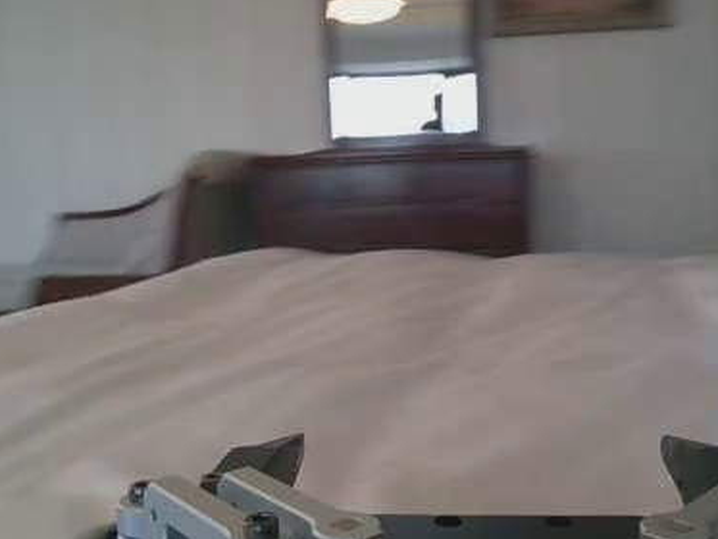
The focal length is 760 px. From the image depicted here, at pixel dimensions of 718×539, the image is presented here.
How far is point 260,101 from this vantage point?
3.63 meters

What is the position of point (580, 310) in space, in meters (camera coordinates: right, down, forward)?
(0.256, 0.048, 0.848)

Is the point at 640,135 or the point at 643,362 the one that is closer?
the point at 643,362

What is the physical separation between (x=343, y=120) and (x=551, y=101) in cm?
95.4

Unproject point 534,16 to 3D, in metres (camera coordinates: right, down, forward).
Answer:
(0.781, -1.126, 3.291)

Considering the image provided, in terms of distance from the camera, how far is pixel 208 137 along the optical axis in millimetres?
3719

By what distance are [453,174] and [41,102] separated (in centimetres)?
216.6

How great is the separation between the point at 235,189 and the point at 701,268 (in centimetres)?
239.8

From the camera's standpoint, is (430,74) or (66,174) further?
(66,174)

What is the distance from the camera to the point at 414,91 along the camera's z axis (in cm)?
344.8

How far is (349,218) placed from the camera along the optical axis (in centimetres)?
311.6

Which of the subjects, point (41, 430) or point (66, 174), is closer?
point (41, 430)

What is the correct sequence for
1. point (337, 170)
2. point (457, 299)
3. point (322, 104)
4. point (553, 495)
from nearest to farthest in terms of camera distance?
point (553, 495) → point (457, 299) → point (337, 170) → point (322, 104)

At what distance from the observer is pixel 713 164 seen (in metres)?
3.19

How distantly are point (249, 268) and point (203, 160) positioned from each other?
5.473 ft

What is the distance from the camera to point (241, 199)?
3372 millimetres

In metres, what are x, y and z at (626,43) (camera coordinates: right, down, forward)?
(1.182, -1.001, 3.221)

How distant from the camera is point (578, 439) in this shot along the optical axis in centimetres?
46.5

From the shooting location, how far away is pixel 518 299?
3.104ft

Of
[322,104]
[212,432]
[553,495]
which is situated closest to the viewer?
[553,495]

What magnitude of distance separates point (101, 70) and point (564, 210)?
231.8 cm

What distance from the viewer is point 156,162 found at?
3.80m

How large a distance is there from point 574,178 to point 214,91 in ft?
5.71
